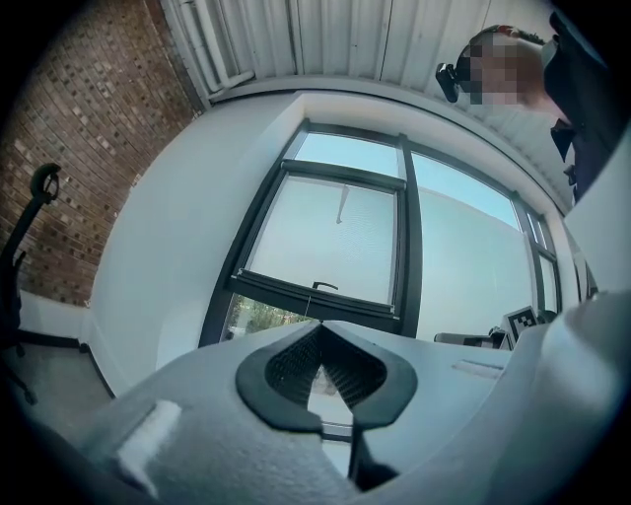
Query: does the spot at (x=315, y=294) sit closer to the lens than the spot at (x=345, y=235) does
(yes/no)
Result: Yes
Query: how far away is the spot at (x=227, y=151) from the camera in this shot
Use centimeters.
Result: 63.6 cm
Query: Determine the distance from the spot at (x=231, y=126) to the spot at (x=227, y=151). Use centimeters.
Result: 35.7 cm
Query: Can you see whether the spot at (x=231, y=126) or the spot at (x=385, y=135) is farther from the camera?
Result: The spot at (x=385, y=135)
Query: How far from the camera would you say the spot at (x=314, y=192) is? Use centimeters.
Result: 93.7 cm
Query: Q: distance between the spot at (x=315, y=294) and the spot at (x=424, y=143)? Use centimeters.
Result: 160.9 cm
